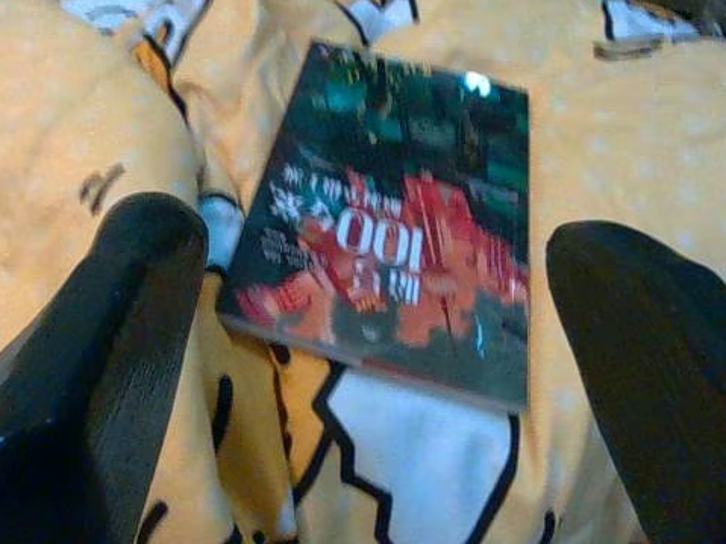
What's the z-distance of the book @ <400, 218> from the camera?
31.1 cm
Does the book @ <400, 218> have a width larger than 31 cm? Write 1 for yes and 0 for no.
0
